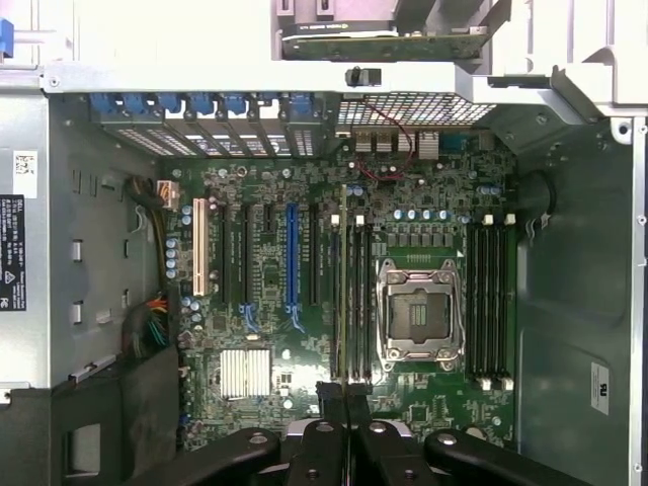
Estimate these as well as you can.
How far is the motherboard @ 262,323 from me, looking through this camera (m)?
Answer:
about 0.364 metres
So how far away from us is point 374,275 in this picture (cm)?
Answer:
about 36.3 centimetres
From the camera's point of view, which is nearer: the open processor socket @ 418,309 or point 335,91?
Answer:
point 335,91
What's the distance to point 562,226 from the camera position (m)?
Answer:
about 0.296 metres
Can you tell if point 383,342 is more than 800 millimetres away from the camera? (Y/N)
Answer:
N
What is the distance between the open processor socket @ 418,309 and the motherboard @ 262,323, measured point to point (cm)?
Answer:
about 14.2 centimetres
